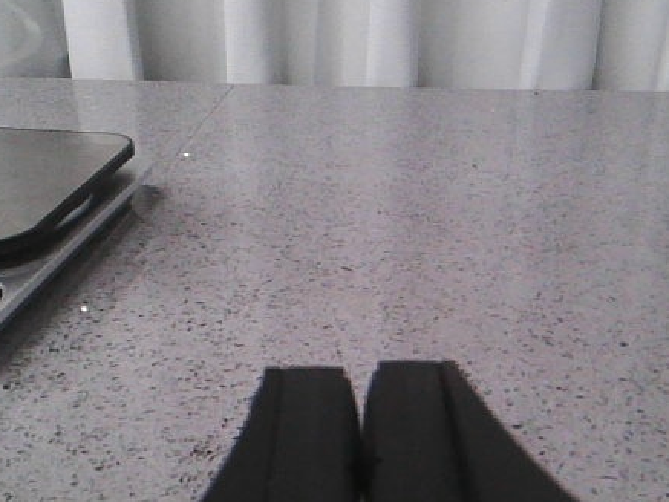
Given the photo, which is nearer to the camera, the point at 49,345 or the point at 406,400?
the point at 406,400

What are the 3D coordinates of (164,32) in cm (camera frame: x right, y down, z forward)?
(-15.9, -20.4, 69.9)

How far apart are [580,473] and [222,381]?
127 millimetres

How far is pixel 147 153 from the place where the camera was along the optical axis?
0.509m

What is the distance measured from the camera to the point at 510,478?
79mm

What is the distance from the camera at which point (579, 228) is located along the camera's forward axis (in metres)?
0.403

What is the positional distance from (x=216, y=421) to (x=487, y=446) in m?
0.188

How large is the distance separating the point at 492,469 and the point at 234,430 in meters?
0.187

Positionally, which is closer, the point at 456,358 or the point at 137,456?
the point at 137,456

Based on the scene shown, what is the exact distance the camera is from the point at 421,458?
3.47 inches

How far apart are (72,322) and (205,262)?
0.072m

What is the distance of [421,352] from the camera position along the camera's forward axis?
11.79 inches

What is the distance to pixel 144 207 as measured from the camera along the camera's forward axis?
428 millimetres

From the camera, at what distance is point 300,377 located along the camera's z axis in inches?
4.13

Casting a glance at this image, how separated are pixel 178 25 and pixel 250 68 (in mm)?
81

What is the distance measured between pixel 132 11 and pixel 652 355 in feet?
1.789

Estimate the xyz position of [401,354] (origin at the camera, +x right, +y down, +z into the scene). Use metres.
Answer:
(0.027, 0.041, 0.298)

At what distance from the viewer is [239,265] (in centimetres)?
36.4

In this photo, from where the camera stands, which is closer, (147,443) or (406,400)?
(406,400)

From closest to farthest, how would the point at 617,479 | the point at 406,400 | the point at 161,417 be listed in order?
the point at 406,400 < the point at 617,479 < the point at 161,417

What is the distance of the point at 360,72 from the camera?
0.699m

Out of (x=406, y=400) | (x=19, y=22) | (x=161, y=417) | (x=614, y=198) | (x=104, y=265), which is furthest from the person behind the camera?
(x=19, y=22)

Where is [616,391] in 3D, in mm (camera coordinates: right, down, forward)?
(102, 51, 277)
